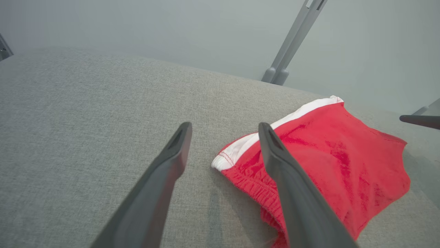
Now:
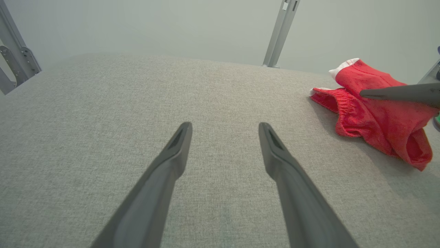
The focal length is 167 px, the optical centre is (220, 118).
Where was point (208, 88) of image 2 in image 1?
[198, 138]
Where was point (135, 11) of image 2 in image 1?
out of view
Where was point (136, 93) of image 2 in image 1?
[88, 146]
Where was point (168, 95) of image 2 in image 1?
[135, 153]
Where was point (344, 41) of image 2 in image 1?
[369, 52]
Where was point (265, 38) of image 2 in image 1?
[279, 38]
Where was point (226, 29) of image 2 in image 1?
[235, 21]
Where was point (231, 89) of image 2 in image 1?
[229, 139]
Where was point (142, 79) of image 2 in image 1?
[104, 115]
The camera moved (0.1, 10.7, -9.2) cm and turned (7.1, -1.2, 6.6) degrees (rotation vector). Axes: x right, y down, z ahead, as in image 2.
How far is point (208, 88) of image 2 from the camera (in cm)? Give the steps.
In image 1: (198, 138)
Lens distortion: small
Corrected for the turn = (198, 138) rotated by (-7.1, 1.2, -6.6) degrees = (205, 162)
Shift in y = 162 - 88 = 74 px
Pixels from centre = 162 - 118 = 44 px
Depth = (focal length · move down - pixels from centre · move ahead) / shift = (167 · 10.7 - 44 · (-9.2)) / 74 = (1786.9 - (-404.8)) / 74 = 2191.7 / 74 = 29.6 cm
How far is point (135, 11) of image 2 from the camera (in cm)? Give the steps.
In image 1: out of view, so can't triangulate
Depth ≈ 57.8 cm
